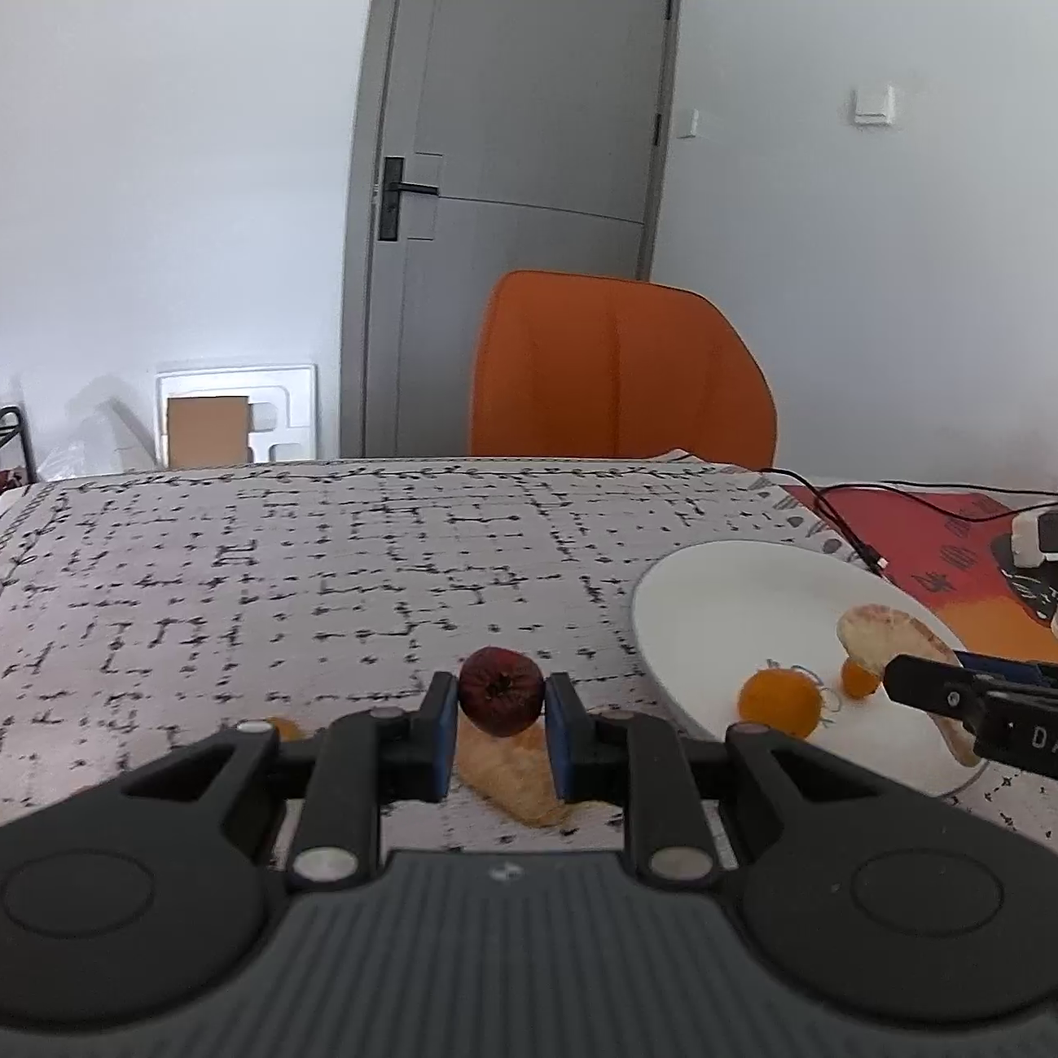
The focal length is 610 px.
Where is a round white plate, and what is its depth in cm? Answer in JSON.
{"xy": [721, 611], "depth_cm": 32.2}
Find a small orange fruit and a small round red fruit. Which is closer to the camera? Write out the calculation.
Small orange fruit: pixel (784, 699), depth ≈ 23.9 cm
Small round red fruit: pixel (499, 688), depth ≈ 14.1 cm
Depths: 14.1 < 23.9
Closer to the camera: small round red fruit
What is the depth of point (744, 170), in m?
1.169
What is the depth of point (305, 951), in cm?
4.5
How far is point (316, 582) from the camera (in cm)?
33.0
